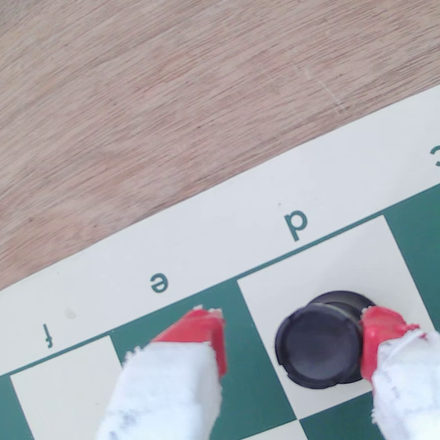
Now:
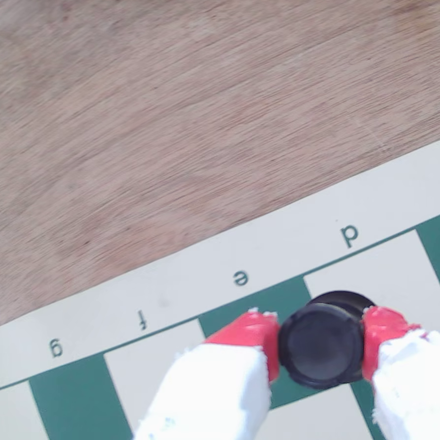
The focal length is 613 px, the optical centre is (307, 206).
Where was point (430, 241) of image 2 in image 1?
[403, 230]
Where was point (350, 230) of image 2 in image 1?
[297, 216]
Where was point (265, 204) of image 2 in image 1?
[188, 184]
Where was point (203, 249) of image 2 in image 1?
[114, 244]
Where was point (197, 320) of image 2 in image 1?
[108, 336]
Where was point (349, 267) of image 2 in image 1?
[296, 266]
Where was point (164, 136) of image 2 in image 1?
[71, 104]
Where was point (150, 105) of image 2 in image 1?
[58, 66]
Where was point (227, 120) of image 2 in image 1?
[144, 80]
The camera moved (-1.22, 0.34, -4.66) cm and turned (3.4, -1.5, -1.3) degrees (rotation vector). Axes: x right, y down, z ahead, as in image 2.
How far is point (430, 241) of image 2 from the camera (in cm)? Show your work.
Match in image 1: (403, 230)
Lens distortion: small
With the camera's turn undone = (403, 230) rotated by (-3.4, 1.5, 1.3) degrees = (419, 269)
Parallax in y = 269 − 241 = 28 px
Pixels from centre = 269 − 206 = 63 px
Depth = (focal length × move down − pixels from centre × move ahead) / parallax = (613 × 0.34 − 63 × (-4.66)) / 28 = (208.42 − (-293.58)) / 28 = 502 / 28 = 17.9 cm
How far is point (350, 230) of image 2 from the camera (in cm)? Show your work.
Match in image 1: (297, 216)
Lens distortion: small
With the camera's turn undone = (297, 216) rotated by (-3.4, 1.5, 1.3) degrees = (312, 252)
Parallax in x = 312 − 350 = -38 px
Pixels from centre = 312 − 307 = 5 px
Depth = (focal length × move right − pixels from centre × move ahead) / parallax = (613 × (-1.22) − 5 × (-4.66)) / (-38) = (-747.86 − (-23.3)) / (-38) = -724.56 / (-38) = 19.1 cm
